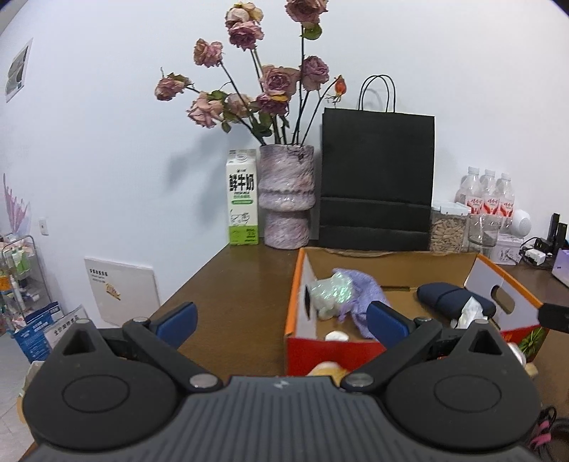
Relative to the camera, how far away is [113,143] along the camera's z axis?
0.77 meters

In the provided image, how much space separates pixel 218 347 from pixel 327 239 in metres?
0.37

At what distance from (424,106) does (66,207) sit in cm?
141.1

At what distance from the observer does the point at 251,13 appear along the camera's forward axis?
1.273 feet

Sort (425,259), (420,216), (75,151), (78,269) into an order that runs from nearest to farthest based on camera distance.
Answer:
(425,259)
(420,216)
(75,151)
(78,269)

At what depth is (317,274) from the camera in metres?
0.44

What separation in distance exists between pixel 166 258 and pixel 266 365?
2.292ft

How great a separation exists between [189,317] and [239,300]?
0.29 m

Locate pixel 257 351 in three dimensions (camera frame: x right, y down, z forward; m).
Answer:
(-0.030, 0.136, 0.298)

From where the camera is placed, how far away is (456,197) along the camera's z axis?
2.008 ft

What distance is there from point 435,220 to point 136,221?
3.018ft

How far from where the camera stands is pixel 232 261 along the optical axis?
0.57 m

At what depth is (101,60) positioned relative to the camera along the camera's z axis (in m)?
0.67

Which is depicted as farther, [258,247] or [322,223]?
[258,247]

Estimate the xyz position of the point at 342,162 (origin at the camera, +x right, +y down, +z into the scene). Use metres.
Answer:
(0.131, -0.164, 0.553)

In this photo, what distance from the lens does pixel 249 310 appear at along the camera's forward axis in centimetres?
38.7

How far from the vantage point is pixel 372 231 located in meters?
0.57

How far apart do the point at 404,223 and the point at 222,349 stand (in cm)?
46.6

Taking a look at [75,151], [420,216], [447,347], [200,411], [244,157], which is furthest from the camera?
[75,151]

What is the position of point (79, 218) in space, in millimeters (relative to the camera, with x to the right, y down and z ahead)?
(-879, -86, 902)

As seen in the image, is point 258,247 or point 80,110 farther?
point 80,110

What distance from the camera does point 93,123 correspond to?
760 millimetres

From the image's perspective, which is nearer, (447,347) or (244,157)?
(447,347)
